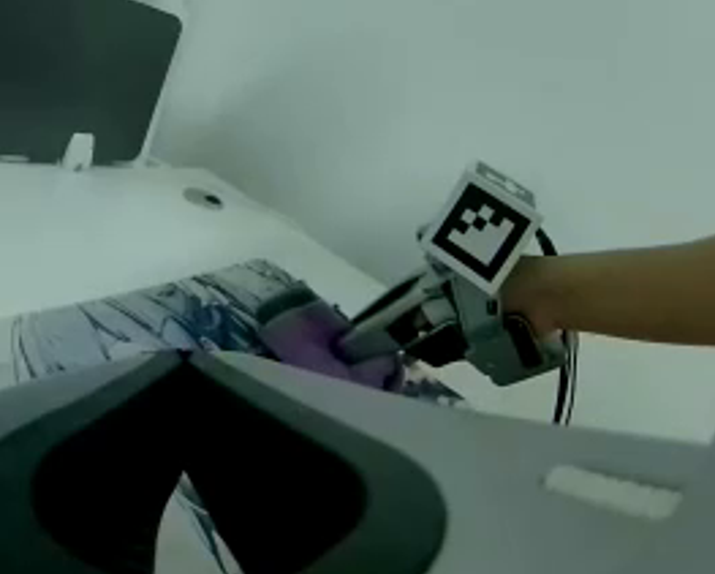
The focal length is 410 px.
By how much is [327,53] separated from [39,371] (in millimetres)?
607

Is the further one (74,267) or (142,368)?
(74,267)

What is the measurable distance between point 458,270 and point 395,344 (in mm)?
84

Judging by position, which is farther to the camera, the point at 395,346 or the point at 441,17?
the point at 441,17

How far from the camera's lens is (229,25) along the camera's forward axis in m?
0.615

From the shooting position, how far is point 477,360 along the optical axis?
13.99 inches

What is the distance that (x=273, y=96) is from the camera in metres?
0.650

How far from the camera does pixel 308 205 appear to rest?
70.1 cm

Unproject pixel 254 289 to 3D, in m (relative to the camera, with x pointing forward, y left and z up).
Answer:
(0.453, 0.110, -0.006)

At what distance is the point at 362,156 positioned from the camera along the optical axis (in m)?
0.654

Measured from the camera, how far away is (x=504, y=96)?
0.585 meters

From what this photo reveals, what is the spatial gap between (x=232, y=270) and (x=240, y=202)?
246 mm

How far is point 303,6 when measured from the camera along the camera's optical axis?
1.907ft

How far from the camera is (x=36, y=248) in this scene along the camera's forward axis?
296mm

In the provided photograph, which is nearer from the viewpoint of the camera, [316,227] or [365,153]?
[365,153]

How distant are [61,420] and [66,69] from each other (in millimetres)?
491

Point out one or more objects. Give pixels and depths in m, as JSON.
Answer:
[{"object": "cloth", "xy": [314, 338], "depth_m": 0.384}]

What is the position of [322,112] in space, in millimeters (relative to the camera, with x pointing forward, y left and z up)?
(642, 44, 279)
